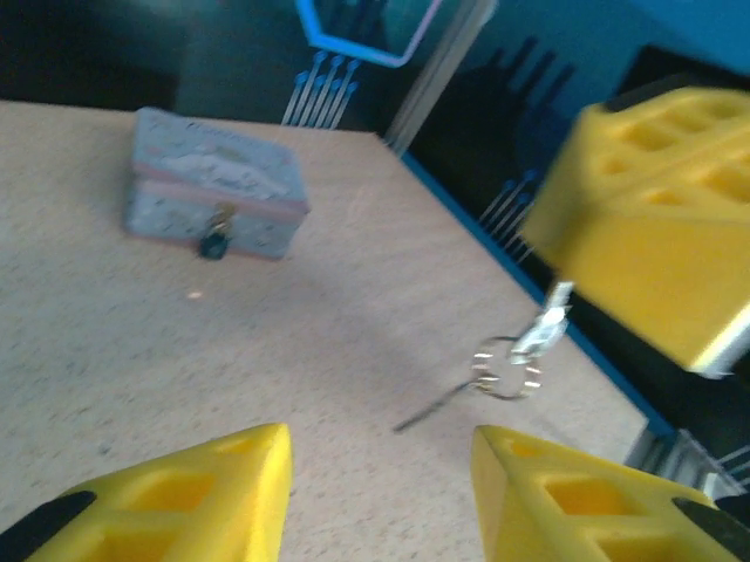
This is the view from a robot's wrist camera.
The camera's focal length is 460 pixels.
The padlock at 215,244 closer than 60 cm to the fingertips?
(A) Yes
(B) No
(A) Yes
